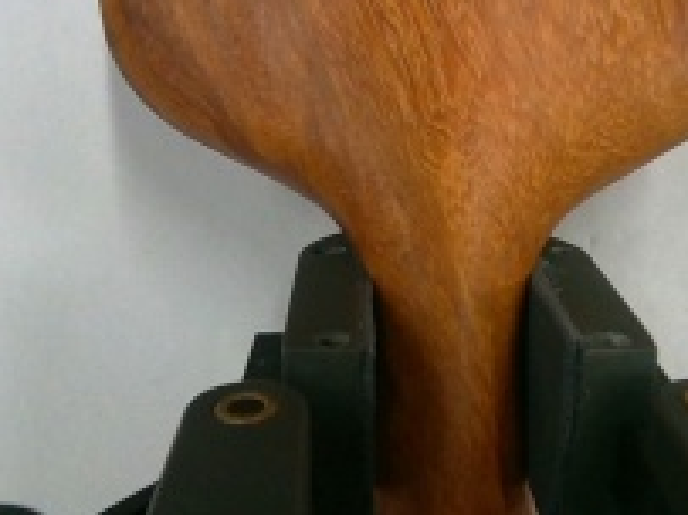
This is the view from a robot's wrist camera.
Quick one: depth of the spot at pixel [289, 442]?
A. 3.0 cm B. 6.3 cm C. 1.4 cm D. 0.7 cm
B
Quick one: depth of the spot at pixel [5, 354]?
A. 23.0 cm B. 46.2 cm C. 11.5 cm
C
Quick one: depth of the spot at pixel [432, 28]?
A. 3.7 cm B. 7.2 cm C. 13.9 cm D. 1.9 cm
B
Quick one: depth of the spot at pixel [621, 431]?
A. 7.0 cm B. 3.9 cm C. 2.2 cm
A
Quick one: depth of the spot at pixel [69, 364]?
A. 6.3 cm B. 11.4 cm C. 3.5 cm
B
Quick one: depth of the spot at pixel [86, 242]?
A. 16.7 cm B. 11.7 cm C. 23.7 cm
B
